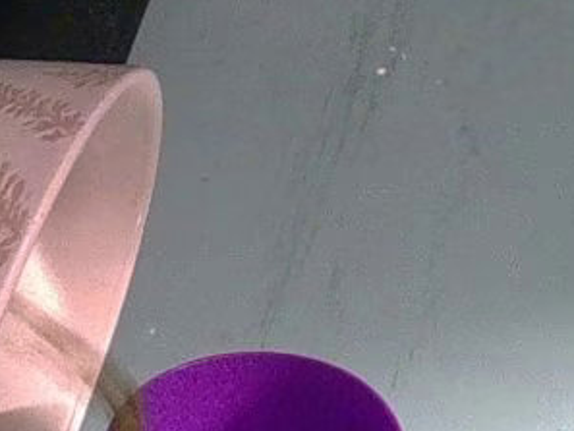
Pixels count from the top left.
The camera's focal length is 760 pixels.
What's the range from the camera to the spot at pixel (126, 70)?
approx. 0.15 m
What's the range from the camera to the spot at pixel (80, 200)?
approx. 0.22 m
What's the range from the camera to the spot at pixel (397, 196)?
approx. 0.79 m
